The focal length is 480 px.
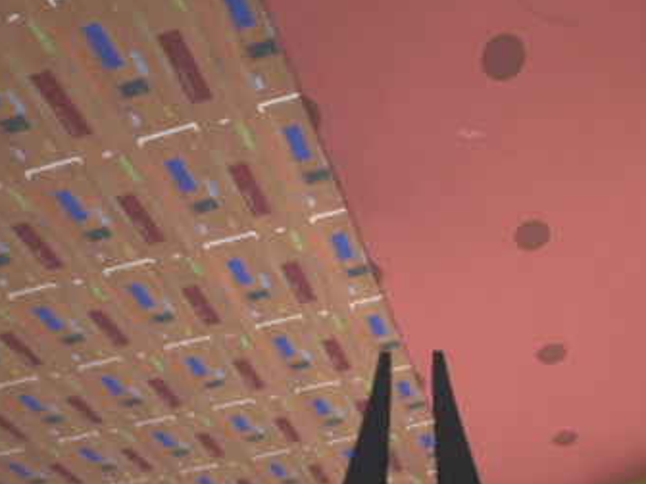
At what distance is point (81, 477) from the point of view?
6.008 feet

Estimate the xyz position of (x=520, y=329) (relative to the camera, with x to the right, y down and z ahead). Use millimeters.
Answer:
(73, 32, 161)

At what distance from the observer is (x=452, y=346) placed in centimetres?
17.0

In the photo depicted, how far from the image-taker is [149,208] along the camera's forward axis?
3.883 ft

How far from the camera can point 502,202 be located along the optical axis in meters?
0.14

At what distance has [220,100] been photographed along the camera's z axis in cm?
101.8

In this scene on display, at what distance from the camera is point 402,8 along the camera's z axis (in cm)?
11.4

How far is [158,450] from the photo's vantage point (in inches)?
66.97

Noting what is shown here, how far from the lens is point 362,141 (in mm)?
133

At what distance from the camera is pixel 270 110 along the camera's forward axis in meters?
1.01
